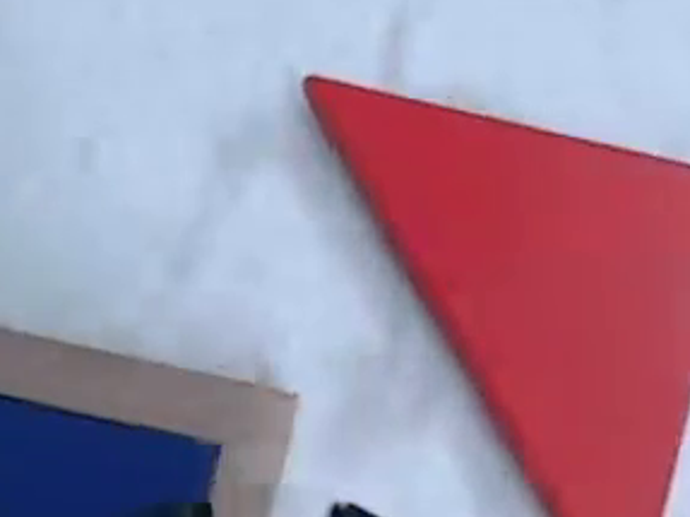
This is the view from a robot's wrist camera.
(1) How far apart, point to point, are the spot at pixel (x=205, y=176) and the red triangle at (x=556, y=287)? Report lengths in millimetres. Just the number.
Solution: 60
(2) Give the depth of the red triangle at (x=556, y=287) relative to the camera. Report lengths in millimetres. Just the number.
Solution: 171
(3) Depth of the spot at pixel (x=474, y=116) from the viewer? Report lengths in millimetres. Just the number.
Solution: 178
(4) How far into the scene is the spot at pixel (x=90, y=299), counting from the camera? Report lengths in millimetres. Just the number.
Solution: 177
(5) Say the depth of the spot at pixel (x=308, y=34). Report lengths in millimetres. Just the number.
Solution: 190
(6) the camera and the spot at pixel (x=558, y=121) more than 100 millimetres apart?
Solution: yes
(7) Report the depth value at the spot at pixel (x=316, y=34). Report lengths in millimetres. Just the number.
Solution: 190
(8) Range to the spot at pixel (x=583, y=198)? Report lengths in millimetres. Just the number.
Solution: 175
